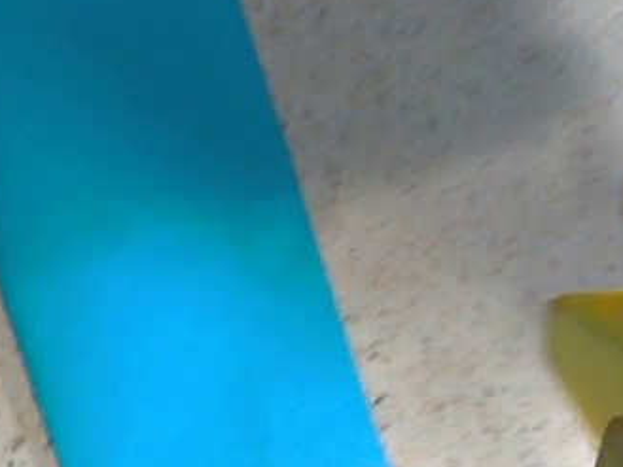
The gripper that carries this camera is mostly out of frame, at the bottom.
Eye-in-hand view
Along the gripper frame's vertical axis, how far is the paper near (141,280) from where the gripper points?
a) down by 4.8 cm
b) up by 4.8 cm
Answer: a
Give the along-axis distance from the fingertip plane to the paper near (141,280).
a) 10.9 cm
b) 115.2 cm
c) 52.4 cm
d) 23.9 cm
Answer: a
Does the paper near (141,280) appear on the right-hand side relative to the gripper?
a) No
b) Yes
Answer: a
